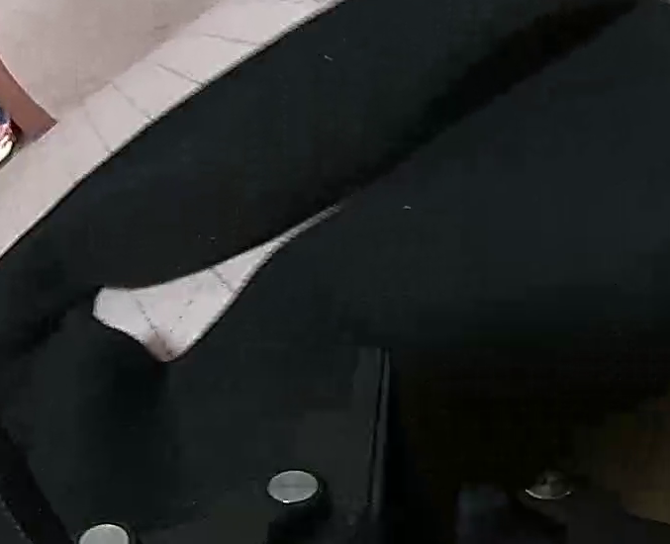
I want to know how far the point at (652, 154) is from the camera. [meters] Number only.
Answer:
0.117
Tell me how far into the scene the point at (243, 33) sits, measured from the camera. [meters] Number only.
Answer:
0.356
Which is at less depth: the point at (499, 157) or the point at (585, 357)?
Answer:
point at (585, 357)
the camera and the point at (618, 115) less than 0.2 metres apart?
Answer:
Yes.
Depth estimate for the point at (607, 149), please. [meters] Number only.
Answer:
0.126
